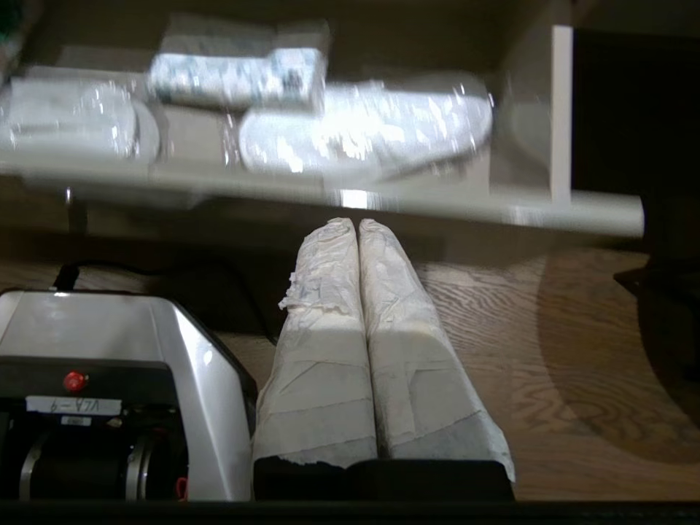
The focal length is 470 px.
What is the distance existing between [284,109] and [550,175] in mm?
265

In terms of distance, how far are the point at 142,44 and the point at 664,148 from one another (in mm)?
999

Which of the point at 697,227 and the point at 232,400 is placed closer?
the point at 232,400

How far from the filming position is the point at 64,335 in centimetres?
61.7

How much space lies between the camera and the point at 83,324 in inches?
24.44

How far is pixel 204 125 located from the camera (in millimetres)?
492

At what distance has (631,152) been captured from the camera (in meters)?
0.99

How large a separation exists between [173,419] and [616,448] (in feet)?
2.57

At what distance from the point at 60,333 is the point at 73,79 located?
33.7 cm

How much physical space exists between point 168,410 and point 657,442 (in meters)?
0.86

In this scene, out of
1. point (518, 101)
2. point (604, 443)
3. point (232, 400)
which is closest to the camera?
point (518, 101)

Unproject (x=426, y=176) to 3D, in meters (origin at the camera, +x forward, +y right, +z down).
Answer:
(0.491, 0.078, -0.089)

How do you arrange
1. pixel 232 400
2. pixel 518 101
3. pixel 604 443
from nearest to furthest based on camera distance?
pixel 518 101
pixel 232 400
pixel 604 443

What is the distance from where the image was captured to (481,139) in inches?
19.48

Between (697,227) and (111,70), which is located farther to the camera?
(697,227)

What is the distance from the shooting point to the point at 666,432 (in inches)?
35.41

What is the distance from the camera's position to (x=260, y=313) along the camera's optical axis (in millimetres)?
889

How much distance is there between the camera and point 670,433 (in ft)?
2.95

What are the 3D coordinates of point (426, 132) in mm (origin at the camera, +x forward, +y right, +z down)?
(481, 76, -131)

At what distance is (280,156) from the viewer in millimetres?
468

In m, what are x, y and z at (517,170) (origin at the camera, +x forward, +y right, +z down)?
(0.440, 0.151, -0.084)

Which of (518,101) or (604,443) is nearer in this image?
(518,101)

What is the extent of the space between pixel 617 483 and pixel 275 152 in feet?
2.81
